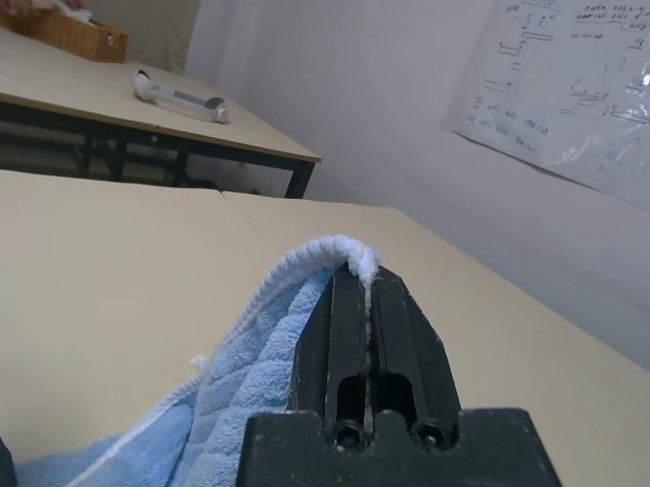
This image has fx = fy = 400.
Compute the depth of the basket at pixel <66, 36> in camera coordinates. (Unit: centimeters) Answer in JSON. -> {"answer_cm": 147.5}
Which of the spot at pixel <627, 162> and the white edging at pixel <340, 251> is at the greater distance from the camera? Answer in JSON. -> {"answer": "spot at pixel <627, 162>"}
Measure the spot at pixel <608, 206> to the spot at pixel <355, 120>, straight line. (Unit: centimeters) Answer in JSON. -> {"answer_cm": 101.4}
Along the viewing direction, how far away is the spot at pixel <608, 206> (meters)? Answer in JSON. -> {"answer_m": 1.095}
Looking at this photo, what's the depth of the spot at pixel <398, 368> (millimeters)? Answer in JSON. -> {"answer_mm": 79}
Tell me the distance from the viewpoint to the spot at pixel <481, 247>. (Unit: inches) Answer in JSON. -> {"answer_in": 53.3}
